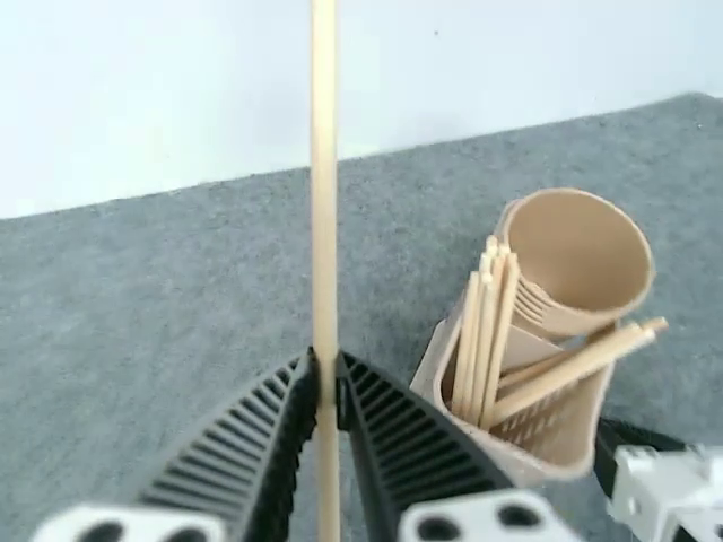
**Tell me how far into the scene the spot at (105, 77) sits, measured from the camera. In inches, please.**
14.8 in

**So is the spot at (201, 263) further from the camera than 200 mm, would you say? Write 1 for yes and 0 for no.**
1

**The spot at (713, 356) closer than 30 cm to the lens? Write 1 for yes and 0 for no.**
0

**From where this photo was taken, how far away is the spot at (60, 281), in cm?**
41.0 cm

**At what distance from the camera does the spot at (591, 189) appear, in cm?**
52.6 cm

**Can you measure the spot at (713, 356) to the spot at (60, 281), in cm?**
54.7 cm

